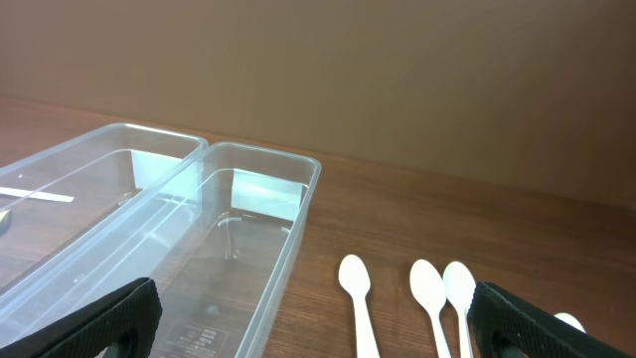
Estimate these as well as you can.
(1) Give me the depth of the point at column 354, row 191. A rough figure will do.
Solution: 52 cm
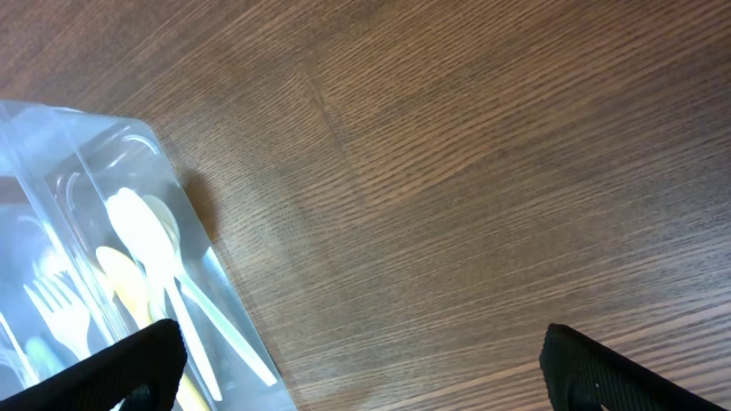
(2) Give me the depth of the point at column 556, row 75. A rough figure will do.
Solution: 19 cm
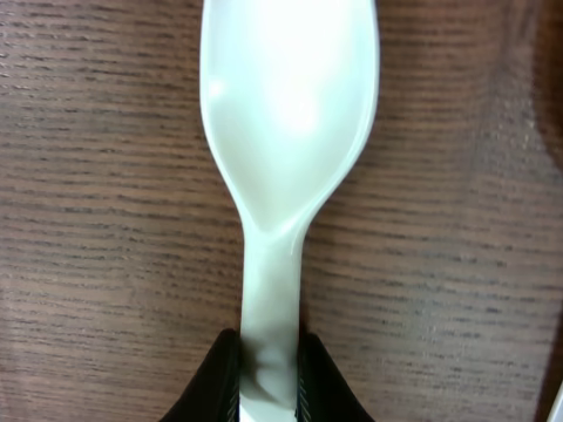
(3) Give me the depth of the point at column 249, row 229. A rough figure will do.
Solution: 8 cm
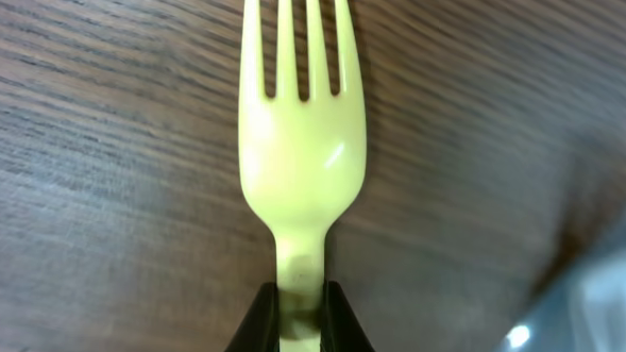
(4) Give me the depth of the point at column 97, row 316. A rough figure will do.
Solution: 10 cm
